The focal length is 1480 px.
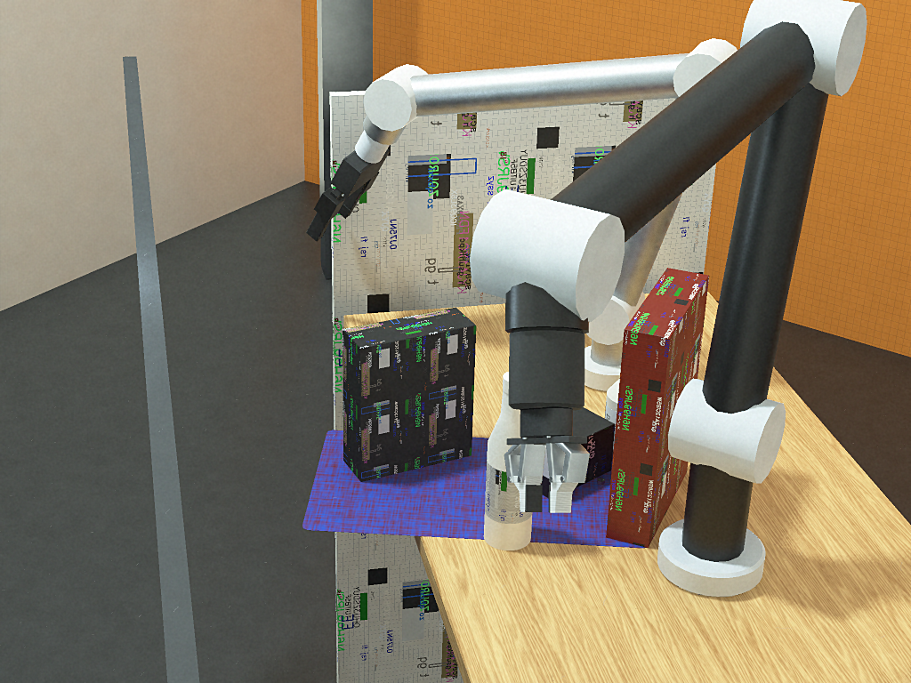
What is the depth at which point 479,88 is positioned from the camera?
6.818ft

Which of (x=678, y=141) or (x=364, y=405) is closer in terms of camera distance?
(x=678, y=141)

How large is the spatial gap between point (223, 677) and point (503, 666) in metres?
1.397

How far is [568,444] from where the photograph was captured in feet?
4.235

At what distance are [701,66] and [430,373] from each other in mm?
544

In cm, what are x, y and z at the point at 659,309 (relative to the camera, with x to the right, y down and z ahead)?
(24.8, -3.9, 179.8)

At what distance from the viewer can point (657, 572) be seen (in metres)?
1.818

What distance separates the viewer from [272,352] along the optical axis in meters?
4.152

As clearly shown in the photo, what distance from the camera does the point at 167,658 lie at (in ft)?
3.168

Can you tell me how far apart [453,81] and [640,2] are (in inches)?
93.54

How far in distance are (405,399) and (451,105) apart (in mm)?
441

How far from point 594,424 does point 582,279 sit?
72.1 centimetres

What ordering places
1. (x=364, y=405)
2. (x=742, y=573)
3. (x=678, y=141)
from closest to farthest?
(x=678, y=141), (x=742, y=573), (x=364, y=405)

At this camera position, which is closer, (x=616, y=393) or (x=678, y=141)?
(x=678, y=141)

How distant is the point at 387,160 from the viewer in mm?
2378

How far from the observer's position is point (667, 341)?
173.1 centimetres

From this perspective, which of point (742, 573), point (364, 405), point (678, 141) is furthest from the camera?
point (364, 405)

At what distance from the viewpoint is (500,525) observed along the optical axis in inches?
72.25

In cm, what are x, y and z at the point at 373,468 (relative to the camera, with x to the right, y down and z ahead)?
(-11.0, 17.0, 198.1)

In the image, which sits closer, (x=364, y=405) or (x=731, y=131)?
(x=731, y=131)

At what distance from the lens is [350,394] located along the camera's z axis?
6.409 ft

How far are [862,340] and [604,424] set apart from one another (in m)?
2.517

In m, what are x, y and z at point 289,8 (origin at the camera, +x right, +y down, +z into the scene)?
(-0.563, -1.131, 5.024)
